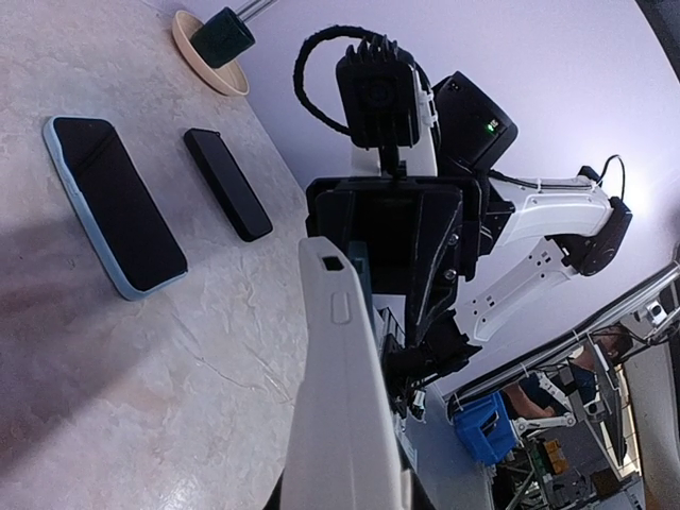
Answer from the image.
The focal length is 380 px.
(1) Would the spot at pixel column 455, row 464 be farther from the viewpoint than the spot at pixel column 109, row 431?
Solution: Yes
(2) Which one is less deep in the scene, the spot at pixel column 109, row 356 or the spot at pixel column 622, row 101? Answer in a sentence.
Solution: Between the spot at pixel column 109, row 356 and the spot at pixel column 622, row 101, the one that comes first in depth is the spot at pixel column 109, row 356.
(3) Which is the closer of the two, the spot at pixel column 562, row 454 or the spot at pixel column 409, row 111? Answer in a sentence.
Solution: Between the spot at pixel column 562, row 454 and the spot at pixel column 409, row 111, the one more in the foreground is the spot at pixel column 409, row 111.
(4) Can you measure the spot at pixel column 455, row 464 to the spot at pixel column 581, row 477? Answer in a sentence.
Solution: The 3D distance between the spot at pixel column 455, row 464 and the spot at pixel column 581, row 477 comes to 341.6 centimeters.
(5) What distance is the spot at pixel column 581, row 477 from the camera at? Answer in a sentence.
Solution: The distance from the camera to the spot at pixel column 581, row 477 is 268.2 centimeters.
(6) Measure how far the spot at pixel column 622, row 101 and the spot at pixel column 109, row 356 are from each other. Answer in a sentence.
Solution: The spot at pixel column 622, row 101 and the spot at pixel column 109, row 356 are 95.9 centimeters apart.
